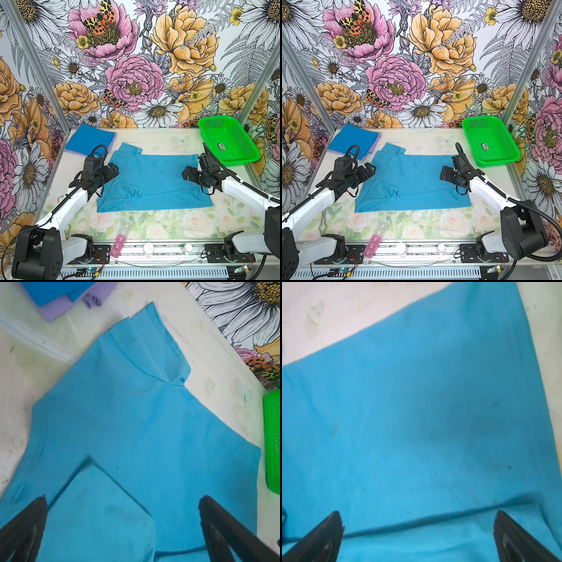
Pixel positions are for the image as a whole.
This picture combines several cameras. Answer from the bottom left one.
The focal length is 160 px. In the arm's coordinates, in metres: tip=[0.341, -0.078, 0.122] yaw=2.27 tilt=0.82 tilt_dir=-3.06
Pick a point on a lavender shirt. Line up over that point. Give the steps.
Lavender shirt: at (55, 310)
Where the gripper would land: (74, 479)
Error right in the picture ≈ -0.034 m
Error up in the picture ≈ 0.179 m
Picture right, in the arm's axes = (cos(yaw), sin(yaw)) = (cos(2.27), sin(2.27)) = (-0.644, 0.765)
Picture up, in the arm's axes = (-sin(yaw), cos(yaw)) = (-0.765, -0.644)
Move = error right * picture right + error up * picture up = -0.034 * (-0.644, 0.765) + 0.179 * (-0.765, -0.644) = (-0.115, -0.141) m
Target = tip + move = (0.341, -0.078) + (-0.115, -0.141) = (0.226, -0.219) m
Length of the move = sqrt((-0.115)^2 + (-0.141)^2) = 0.182 m
Lined up before the move (within 0.02 m)? 0.182 >= 0.02, so no
